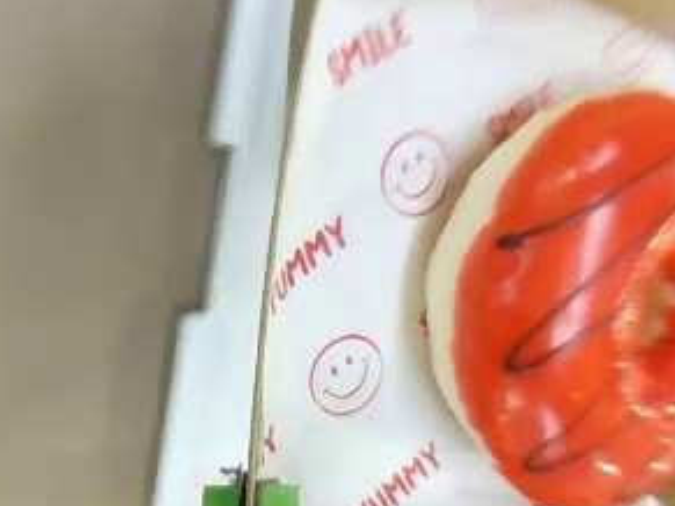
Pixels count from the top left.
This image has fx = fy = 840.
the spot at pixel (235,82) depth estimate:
18 in
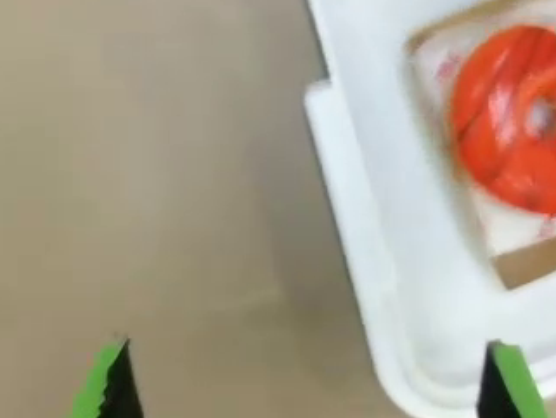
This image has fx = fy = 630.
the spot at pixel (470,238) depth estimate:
12 in
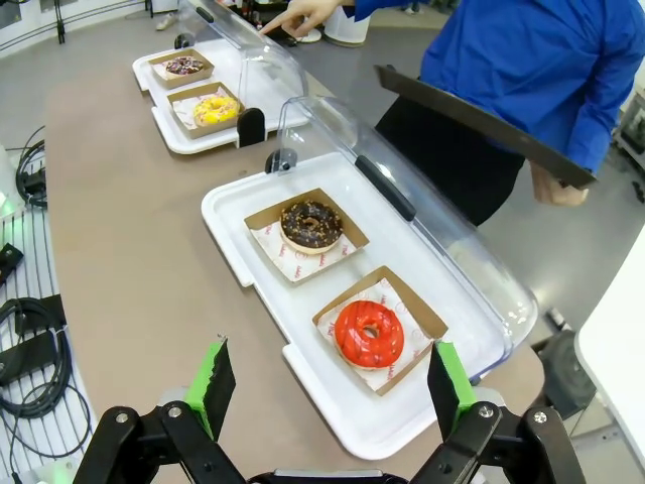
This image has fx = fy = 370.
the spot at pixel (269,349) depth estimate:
18 in
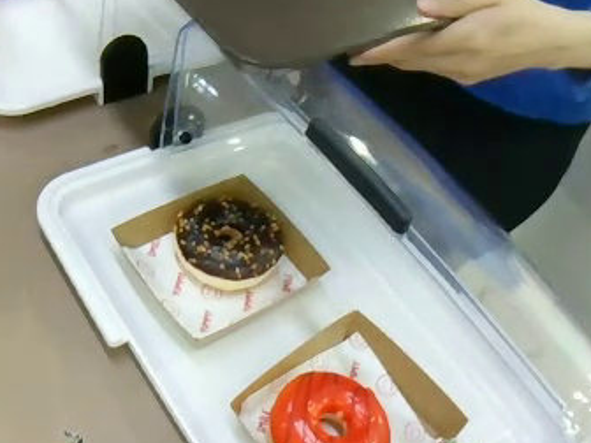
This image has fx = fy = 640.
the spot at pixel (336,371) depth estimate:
20 in
